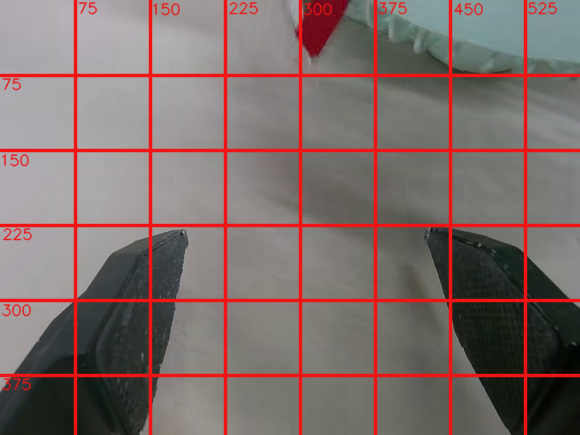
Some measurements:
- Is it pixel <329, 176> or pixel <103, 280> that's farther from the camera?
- pixel <329, 176>
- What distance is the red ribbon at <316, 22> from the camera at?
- 7.1 cm
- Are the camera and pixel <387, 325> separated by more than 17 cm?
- no
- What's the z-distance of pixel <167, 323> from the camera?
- 8.3 cm
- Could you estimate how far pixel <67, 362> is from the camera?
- 5.3 cm
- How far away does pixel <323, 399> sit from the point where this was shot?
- 9.3 cm
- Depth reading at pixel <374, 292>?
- 10.5 cm
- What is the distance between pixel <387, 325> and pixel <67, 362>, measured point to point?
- 7.7 cm
